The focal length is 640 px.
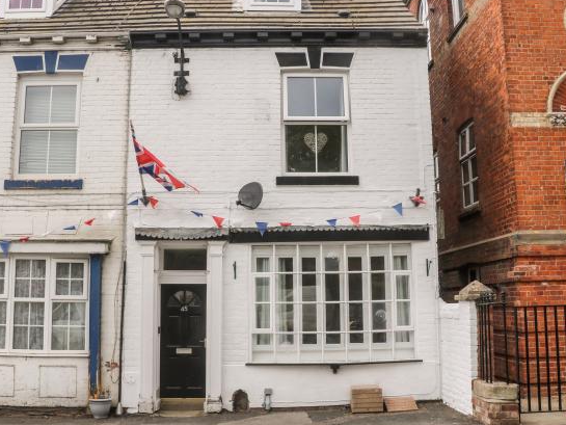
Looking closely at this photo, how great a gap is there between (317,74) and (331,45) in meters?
0.57

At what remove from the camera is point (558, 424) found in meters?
8.63

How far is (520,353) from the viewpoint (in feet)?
34.0

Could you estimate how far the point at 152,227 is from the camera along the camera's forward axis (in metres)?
10.7

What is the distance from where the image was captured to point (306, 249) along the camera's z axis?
10.9 metres

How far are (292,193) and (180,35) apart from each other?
3.33 metres

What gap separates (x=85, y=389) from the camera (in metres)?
10.5

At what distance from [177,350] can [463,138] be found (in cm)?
725

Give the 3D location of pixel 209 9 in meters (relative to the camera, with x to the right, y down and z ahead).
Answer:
(-1.41, -3.88, 11.99)

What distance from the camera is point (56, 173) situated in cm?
1106

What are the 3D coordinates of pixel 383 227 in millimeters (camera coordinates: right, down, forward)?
(1691, 242, 10775)

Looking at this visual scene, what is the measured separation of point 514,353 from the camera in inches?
414

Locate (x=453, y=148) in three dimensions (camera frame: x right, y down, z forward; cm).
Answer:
(366, -139, 1378)

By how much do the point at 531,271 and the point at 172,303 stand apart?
234 inches

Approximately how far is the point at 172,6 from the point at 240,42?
171cm

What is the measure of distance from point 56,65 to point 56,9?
1765 millimetres

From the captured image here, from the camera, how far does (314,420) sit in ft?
32.1

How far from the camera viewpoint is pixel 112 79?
36.6ft

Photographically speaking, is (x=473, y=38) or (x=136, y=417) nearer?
(x=136, y=417)

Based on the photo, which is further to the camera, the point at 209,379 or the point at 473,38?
the point at 473,38
